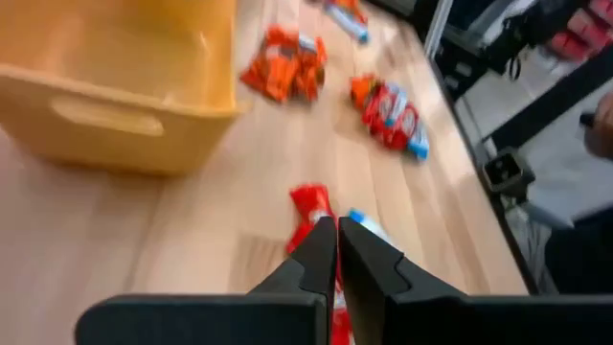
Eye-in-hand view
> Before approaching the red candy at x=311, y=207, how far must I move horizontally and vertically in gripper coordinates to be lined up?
It's 0.3 in left and 2.1 in down in the gripper's frame.
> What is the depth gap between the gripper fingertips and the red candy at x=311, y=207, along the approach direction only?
5.0 in from the fingertips.
